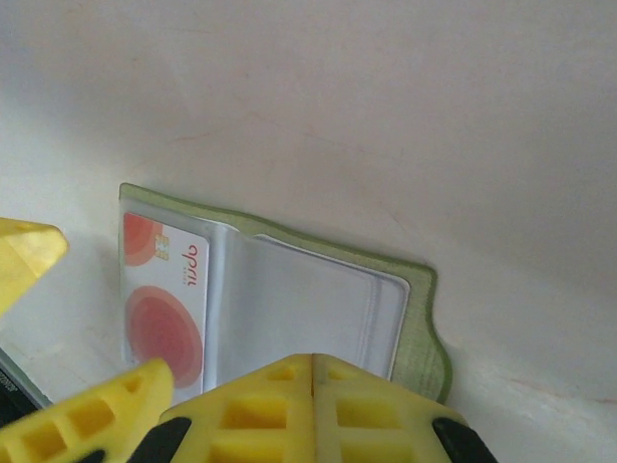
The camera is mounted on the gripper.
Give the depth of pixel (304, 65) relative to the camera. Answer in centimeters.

~14.2 cm

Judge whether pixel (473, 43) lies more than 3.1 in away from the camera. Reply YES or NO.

YES

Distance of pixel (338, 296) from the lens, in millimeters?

~151 mm

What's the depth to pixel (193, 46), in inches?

~6.6 in

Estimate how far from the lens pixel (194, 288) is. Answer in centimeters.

~17.7 cm

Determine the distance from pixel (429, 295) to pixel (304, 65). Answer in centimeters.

~9.2 cm

